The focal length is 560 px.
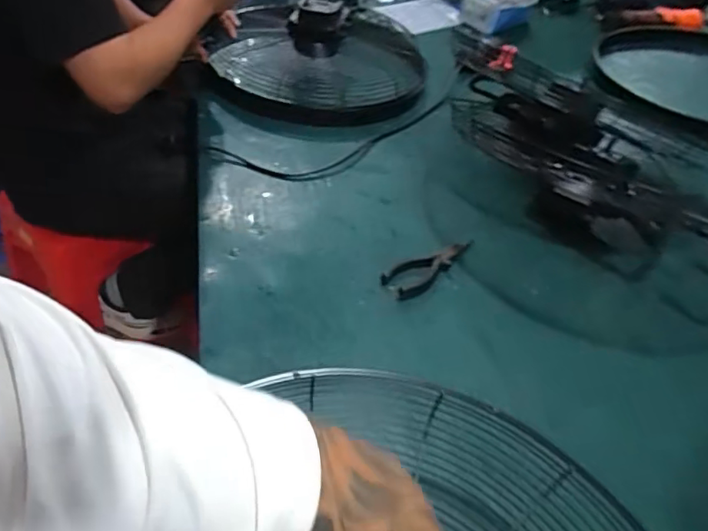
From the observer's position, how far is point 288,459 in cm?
26.5

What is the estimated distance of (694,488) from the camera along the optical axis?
0.604 meters

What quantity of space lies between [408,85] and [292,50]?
229mm

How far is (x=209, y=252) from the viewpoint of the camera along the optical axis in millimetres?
711

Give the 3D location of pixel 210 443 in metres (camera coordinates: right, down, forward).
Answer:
(-0.065, 0.079, 0.244)

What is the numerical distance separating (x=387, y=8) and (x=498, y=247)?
0.829 meters

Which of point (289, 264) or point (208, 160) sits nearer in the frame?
point (289, 264)

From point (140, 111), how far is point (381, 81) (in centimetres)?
47.4

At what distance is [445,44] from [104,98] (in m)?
0.748

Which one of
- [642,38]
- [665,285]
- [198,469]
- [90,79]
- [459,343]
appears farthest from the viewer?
[642,38]

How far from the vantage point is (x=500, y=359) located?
666 millimetres

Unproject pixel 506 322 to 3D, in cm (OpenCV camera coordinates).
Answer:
(17.7, 6.8, 71.6)

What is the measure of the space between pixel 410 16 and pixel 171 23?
2.369ft

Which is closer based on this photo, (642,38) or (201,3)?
(201,3)

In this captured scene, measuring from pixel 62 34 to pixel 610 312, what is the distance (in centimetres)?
80.5

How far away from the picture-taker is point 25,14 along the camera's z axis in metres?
0.681

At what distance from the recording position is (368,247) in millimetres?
763

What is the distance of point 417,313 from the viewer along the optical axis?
704 millimetres

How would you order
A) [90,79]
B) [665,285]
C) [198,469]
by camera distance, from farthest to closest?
1. [665,285]
2. [90,79]
3. [198,469]

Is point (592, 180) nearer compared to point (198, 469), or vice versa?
point (198, 469)

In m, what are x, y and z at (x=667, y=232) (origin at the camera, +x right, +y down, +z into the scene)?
(0.410, -0.045, 0.828)

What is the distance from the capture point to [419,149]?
3.115 ft

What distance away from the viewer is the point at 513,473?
50.2 centimetres
